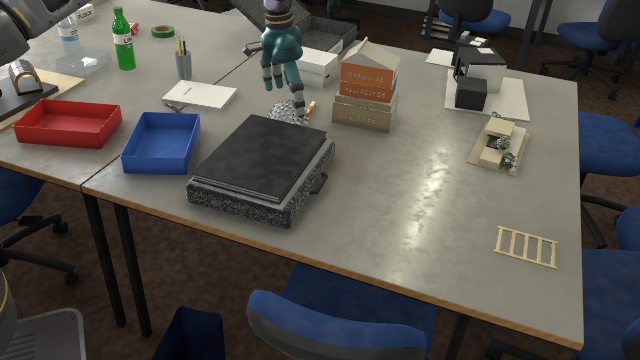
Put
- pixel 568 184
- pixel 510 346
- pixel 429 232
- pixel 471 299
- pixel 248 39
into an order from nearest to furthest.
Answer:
pixel 471 299, pixel 429 232, pixel 568 184, pixel 510 346, pixel 248 39

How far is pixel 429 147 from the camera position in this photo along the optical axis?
1715 mm

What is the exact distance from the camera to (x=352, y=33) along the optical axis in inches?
93.93

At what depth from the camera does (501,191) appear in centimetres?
153.8

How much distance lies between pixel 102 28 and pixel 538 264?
2.078m

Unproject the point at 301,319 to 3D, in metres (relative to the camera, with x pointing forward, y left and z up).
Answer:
(0.911, 0.032, -0.239)

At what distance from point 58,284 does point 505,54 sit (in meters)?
3.647

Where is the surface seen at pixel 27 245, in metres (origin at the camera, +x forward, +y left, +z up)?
(2.239, 1.235, -0.276)

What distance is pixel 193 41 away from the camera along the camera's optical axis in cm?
233.3

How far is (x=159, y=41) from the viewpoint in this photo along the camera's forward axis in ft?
7.586

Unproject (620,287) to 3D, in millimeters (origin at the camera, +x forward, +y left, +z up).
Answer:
(1501, -850, -304)

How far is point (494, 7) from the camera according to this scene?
4.519m

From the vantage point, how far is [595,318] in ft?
4.587

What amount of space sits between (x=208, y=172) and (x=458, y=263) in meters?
0.669

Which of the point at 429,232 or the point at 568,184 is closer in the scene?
the point at 429,232

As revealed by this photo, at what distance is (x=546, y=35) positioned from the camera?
4.475 meters

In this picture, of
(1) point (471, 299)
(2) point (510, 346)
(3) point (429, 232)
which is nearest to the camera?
(1) point (471, 299)

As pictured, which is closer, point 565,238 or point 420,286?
point 420,286

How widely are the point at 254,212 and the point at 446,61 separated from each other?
1.323 m

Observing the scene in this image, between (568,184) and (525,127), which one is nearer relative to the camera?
(568,184)

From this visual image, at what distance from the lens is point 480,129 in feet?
6.003

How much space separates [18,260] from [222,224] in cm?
129.2

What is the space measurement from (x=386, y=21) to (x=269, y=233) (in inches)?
151.76
